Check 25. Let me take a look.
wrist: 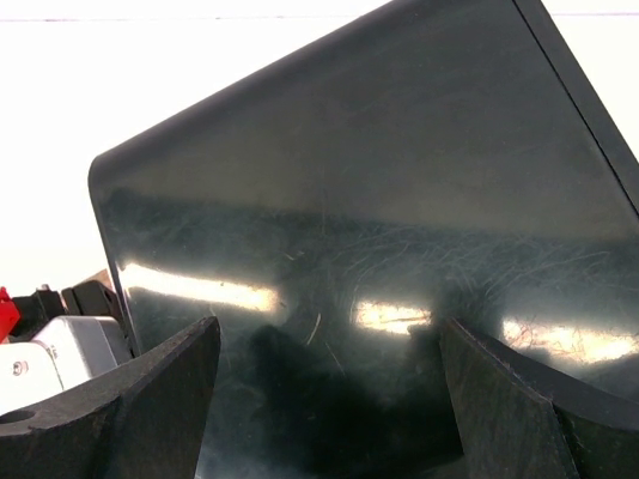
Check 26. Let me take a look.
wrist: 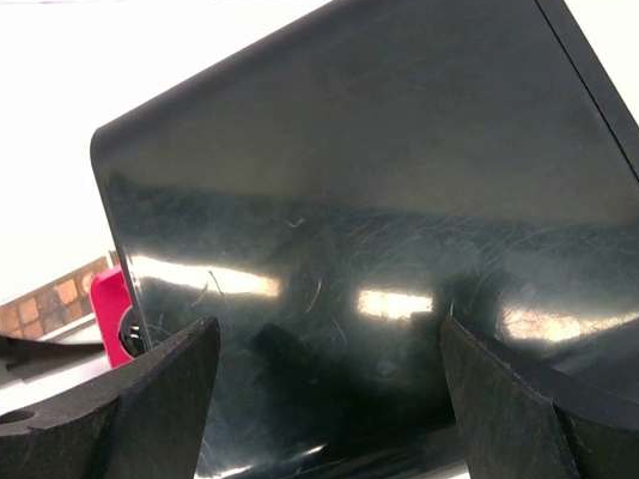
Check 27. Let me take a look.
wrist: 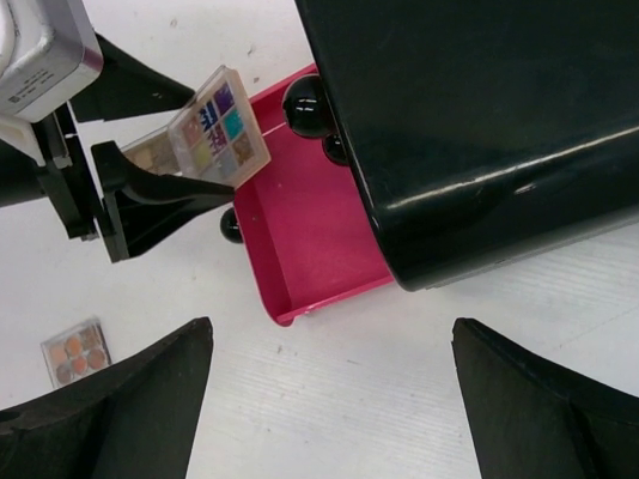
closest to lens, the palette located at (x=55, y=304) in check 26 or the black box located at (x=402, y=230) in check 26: black box
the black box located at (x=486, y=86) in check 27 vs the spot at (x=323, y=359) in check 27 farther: spot at (x=323, y=359) in check 27
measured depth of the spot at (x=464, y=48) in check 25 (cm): 15.9
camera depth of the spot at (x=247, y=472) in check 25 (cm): 15.1
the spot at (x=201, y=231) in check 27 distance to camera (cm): 41.9
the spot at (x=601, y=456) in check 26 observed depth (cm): 6.0
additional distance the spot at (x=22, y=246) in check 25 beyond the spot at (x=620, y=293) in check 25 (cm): 29.7
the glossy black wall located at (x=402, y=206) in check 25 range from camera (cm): 15.4
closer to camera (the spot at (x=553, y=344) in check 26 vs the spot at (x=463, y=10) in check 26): spot at (x=553, y=344) in check 26
